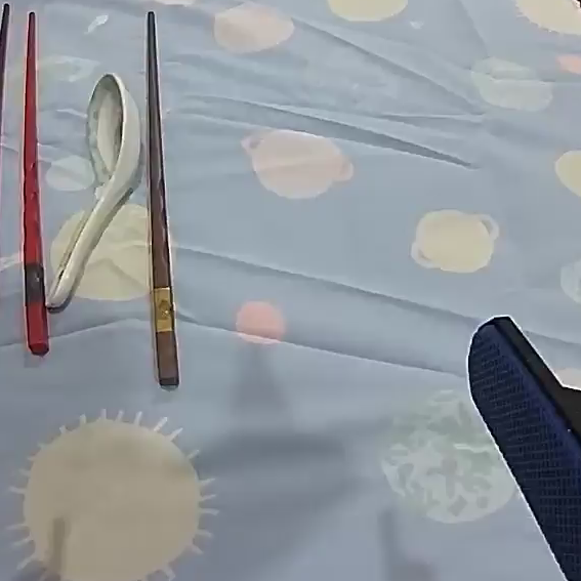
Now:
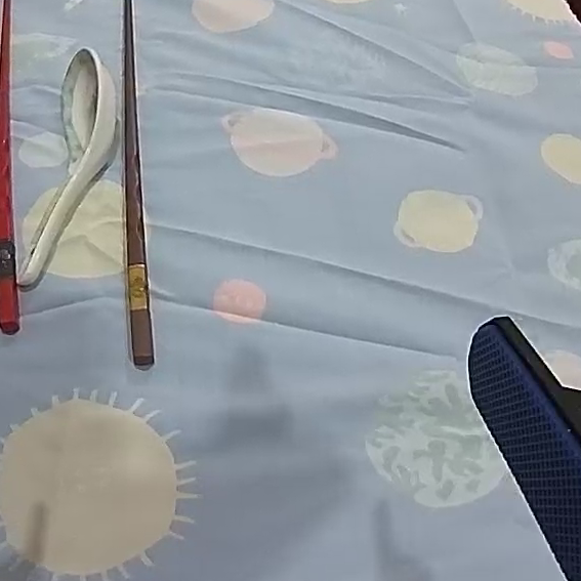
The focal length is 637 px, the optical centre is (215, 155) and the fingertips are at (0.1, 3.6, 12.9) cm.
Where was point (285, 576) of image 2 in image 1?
out of view
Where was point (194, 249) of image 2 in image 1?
[216, 271]
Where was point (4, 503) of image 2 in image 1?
[32, 519]
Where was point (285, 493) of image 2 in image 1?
[301, 507]
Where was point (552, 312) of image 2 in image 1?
[564, 329]
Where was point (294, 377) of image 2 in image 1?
[312, 396]
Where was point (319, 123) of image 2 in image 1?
[336, 143]
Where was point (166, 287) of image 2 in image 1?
[190, 309]
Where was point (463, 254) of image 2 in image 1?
[478, 274]
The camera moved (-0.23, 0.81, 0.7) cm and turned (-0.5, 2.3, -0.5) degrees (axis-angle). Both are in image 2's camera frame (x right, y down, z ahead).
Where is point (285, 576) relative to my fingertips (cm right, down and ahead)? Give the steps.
In image 1: out of view, so can't triangulate
Estimated depth ~ 16.3 cm
Right of the camera ~ 2.1 cm
Down from the camera ~ 12.9 cm
Offset = (right, down, depth) - fingertips = (2.1, 12.9, 16.3) - (0.1, 3.6, 12.9) = (2.0, 9.3, 3.4) cm
Between the fingers? no
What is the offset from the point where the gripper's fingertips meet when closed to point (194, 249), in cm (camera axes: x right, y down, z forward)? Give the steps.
In image 1: (216, 271)
Lens distortion: too large to triangulate
Estimated depth ~ 25.1 cm
Right of the camera = (x - centre x) * depth / focal length = (194 - 215) * 25.1 / 637 = -0.8 cm
Down from the camera = (y - centre y) * depth / focal length = (249 - 155) * 25.1 / 637 = 3.7 cm
Offset = (right, down, depth) - fingertips = (-0.8, 3.7, 25.1) - (0.1, 3.6, 12.9) = (-0.9, 0.1, 12.2) cm
Between the fingers? no
